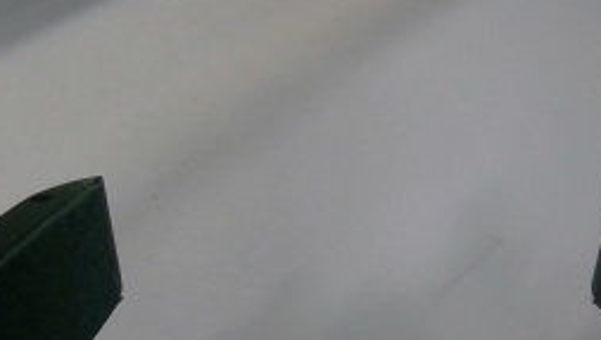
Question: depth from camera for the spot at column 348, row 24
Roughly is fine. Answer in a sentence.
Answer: The scene depth at the spot at column 348, row 24 is 19 cm.

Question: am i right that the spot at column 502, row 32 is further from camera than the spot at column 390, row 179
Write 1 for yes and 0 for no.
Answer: 1

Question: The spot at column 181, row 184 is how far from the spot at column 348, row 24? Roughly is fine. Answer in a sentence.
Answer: Between the spot at column 348, row 24 and the spot at column 181, row 184, the distance is 9 cm.

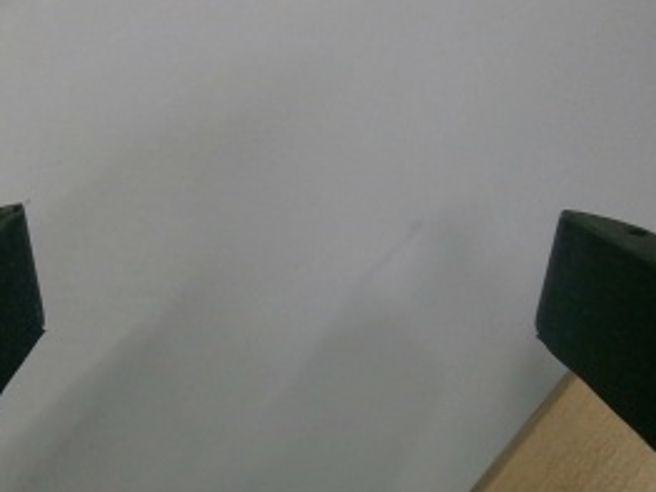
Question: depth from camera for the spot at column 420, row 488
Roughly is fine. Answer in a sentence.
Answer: The scene depth at the spot at column 420, row 488 is 11 cm.

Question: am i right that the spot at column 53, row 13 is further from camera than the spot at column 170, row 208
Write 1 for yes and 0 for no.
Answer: 1

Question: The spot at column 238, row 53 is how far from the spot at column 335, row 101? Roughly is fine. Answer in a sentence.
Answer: Between the spot at column 335, row 101 and the spot at column 238, row 53, the distance is 3 cm.

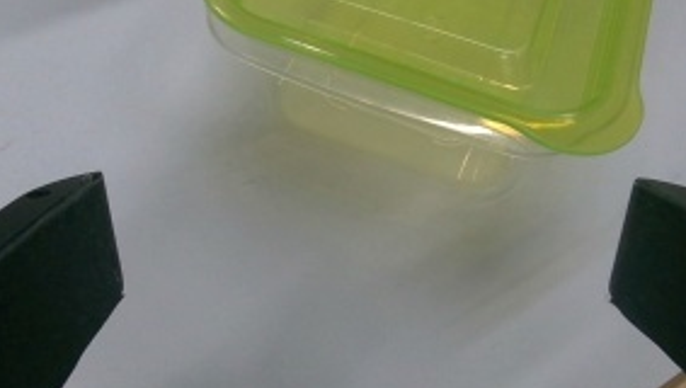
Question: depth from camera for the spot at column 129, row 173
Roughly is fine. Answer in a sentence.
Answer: The scene depth at the spot at column 129, row 173 is 16 cm.

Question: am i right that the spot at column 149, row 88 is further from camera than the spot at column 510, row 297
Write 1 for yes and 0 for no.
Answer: 1

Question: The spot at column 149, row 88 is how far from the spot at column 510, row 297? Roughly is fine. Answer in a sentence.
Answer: Between the spot at column 510, row 297 and the spot at column 149, row 88, the distance is 13 cm.

